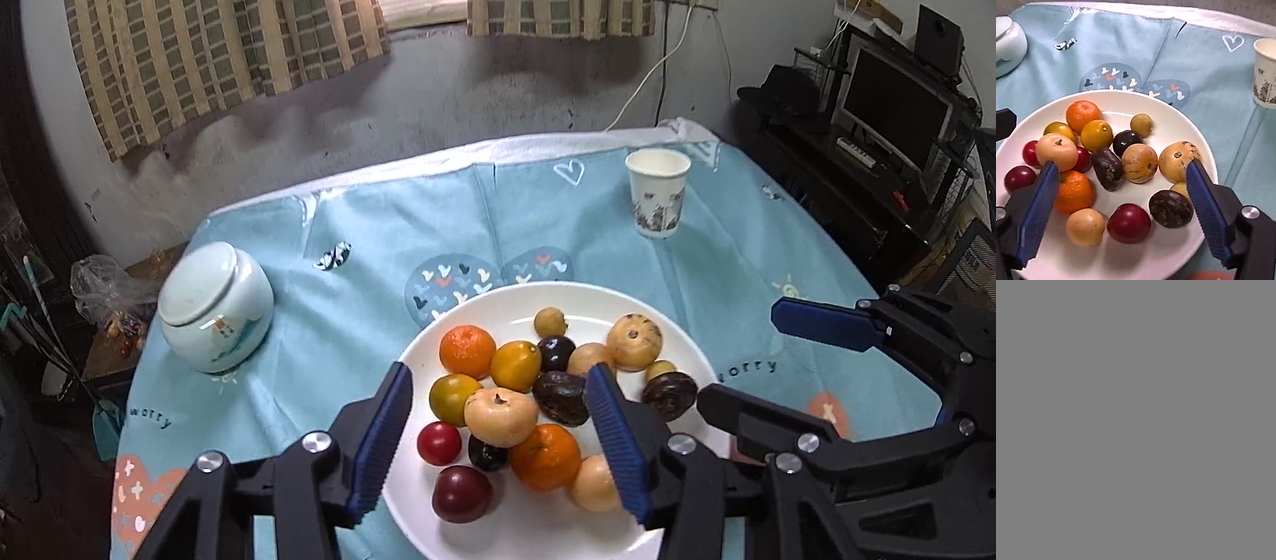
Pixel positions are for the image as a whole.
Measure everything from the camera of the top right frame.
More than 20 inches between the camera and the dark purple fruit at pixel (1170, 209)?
No

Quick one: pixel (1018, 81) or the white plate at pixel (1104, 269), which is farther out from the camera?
The more distant is pixel (1018, 81).

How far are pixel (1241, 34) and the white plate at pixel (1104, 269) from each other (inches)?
Just about 17.4 inches.

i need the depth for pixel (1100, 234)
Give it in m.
The camera is 0.220 metres from pixel (1100, 234).

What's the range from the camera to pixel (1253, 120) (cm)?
Close to 30.5 centimetres.

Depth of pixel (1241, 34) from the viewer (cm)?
Around 41.0 centimetres.

